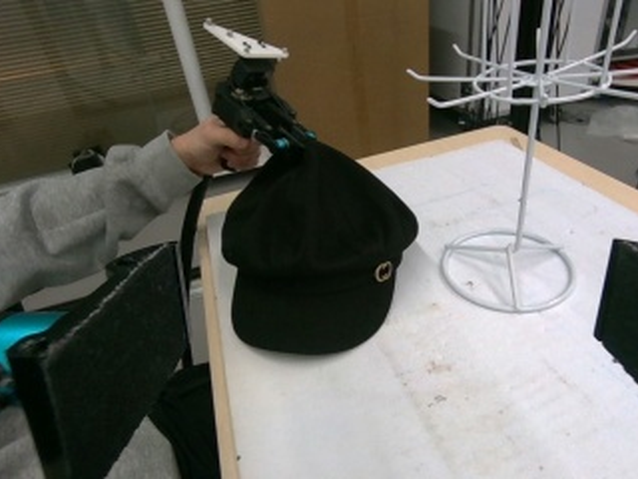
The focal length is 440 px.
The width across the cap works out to 18.6 centimetres.
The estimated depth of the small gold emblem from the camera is 42.7 centimetres.
